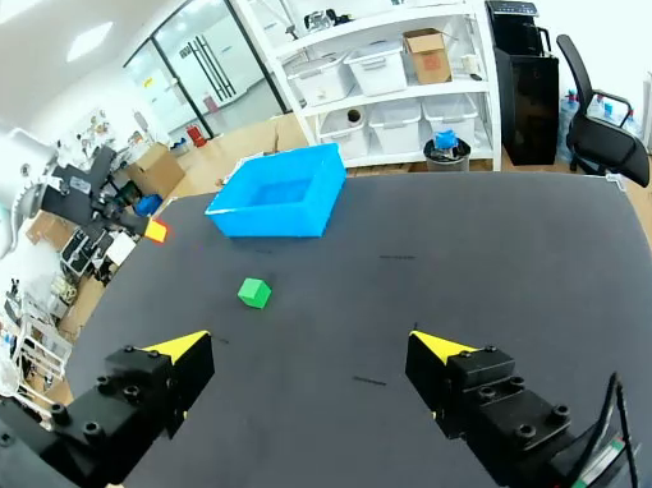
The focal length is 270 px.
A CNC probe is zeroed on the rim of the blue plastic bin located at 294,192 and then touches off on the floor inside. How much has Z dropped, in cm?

6.9

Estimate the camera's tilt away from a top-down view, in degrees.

47

